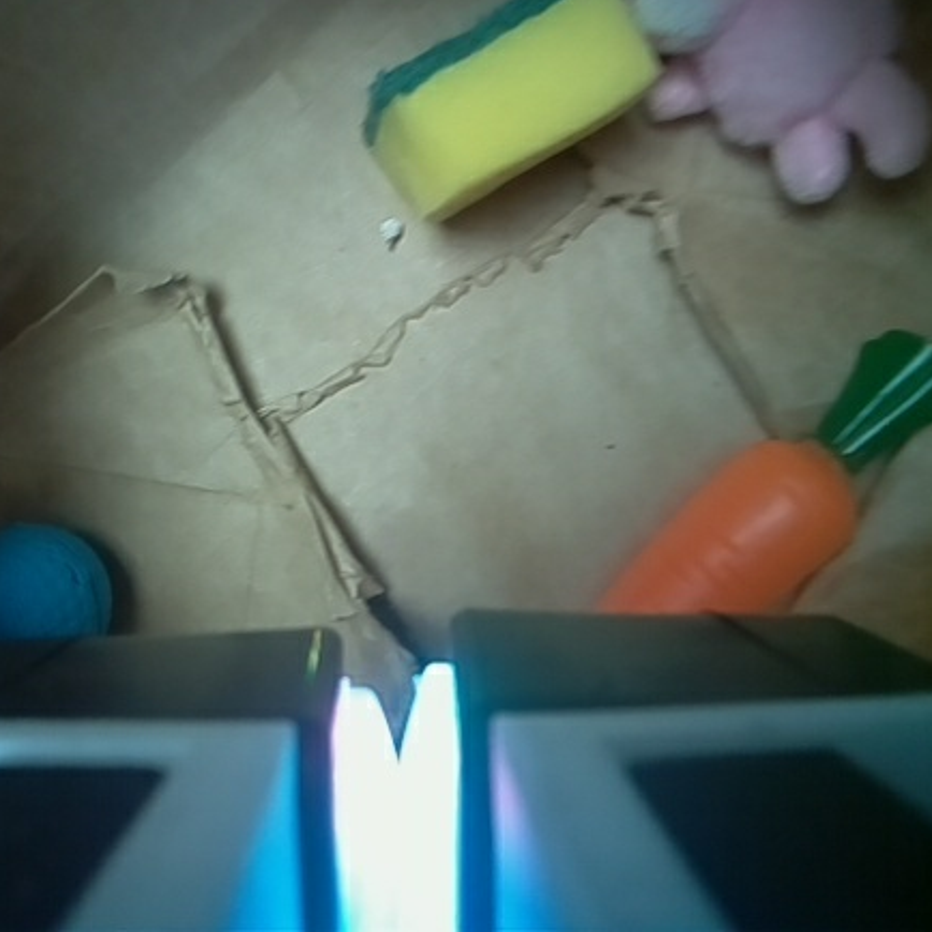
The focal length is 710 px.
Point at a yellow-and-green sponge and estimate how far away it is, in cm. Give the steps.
Pixel: (557, 63)
Endpoints: (470, 30), (551, 154)
Span in pixels = √((551 − 470)² + (154 − 30)²) = 148 px
Actual span ≈ 2.8 cm
Depth = focal length × actual span ÷ span in pixels = 710 × 2.8 ÷ 148 = 13.4 cm
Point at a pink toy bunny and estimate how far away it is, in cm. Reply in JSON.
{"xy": [772, 13], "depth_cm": 13.4}
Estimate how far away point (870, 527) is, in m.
0.15
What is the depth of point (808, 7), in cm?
13.1
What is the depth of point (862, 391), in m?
0.16
